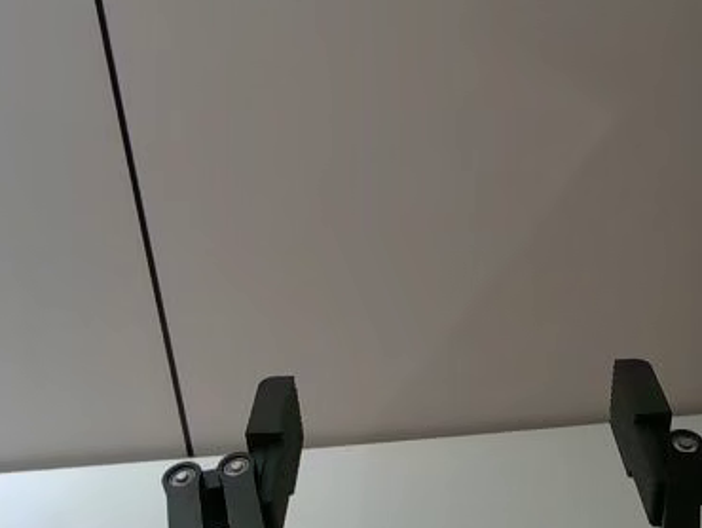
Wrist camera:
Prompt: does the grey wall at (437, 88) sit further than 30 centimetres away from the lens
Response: Yes.

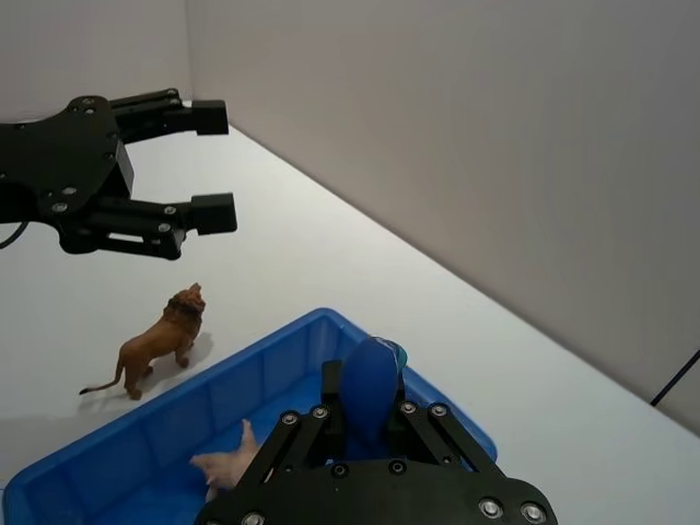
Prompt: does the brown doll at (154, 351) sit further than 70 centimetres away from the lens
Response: No.

